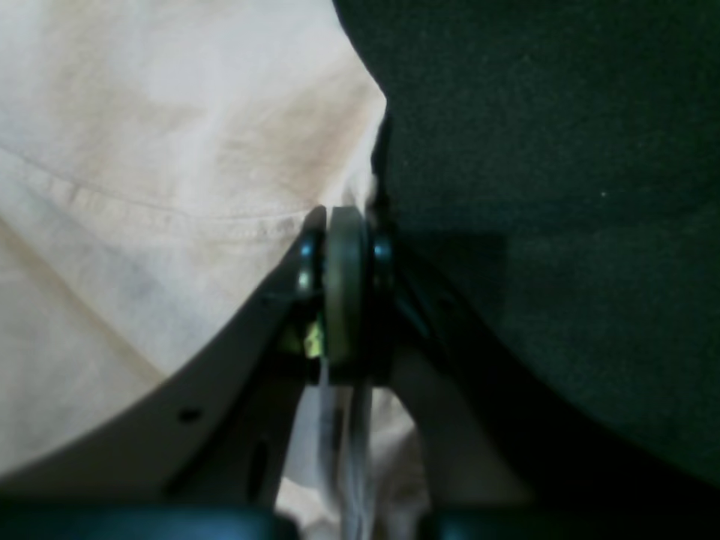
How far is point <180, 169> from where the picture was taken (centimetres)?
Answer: Point <180, 169> lies at roughly 13.1 centimetres from the camera.
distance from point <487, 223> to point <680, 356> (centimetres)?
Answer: The Euclidean distance from point <487, 223> to point <680, 356> measures 7.8 centimetres.
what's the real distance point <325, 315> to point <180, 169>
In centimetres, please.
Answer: In the real scene, point <325, 315> and point <180, 169> are separated by 7.7 centimetres, point to point.
